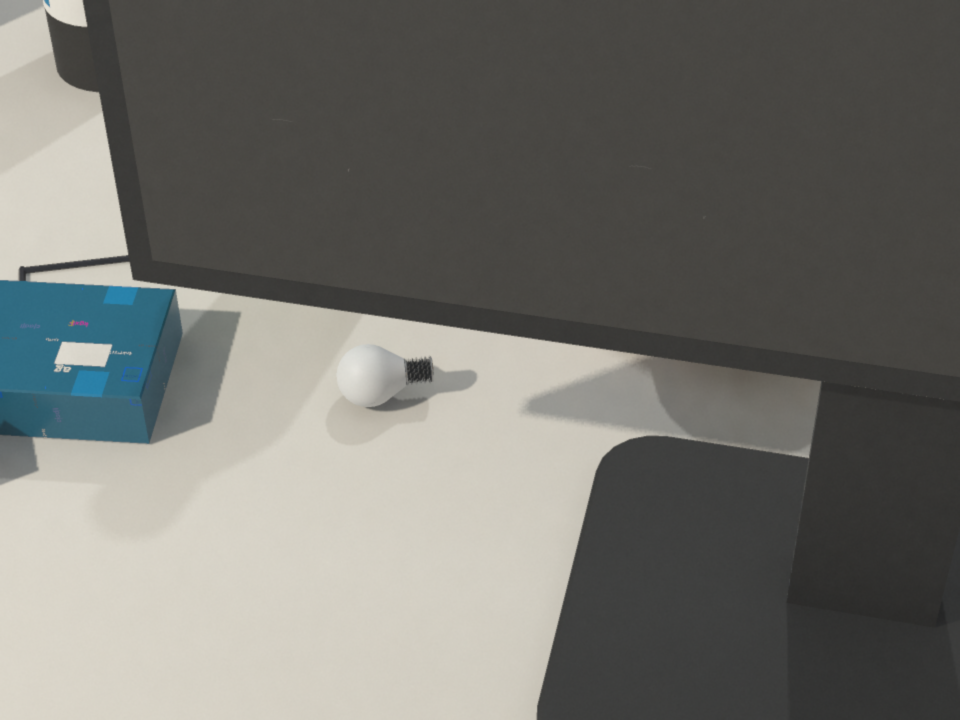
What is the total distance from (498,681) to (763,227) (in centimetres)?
21.3

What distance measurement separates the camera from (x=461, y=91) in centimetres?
56.4

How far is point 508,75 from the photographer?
556mm

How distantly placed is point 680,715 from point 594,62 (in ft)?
0.814

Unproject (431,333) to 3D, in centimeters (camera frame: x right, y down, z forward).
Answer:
(-2.2, -1.2, 83.0)

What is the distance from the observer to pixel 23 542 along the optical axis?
74.2 centimetres

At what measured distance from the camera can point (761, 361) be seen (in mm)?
611

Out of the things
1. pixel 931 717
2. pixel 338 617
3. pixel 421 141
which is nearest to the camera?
pixel 421 141

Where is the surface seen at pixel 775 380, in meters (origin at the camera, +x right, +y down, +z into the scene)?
(0.127, 0.009, 0.806)

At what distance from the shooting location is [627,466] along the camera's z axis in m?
0.756

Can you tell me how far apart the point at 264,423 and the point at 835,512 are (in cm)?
25.2

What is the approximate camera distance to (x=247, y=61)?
22.63 inches

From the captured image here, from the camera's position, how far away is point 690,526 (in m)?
0.732

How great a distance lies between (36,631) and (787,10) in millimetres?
375

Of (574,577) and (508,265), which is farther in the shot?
(574,577)

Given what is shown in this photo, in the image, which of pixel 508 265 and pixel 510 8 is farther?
pixel 508 265

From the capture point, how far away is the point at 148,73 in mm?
587

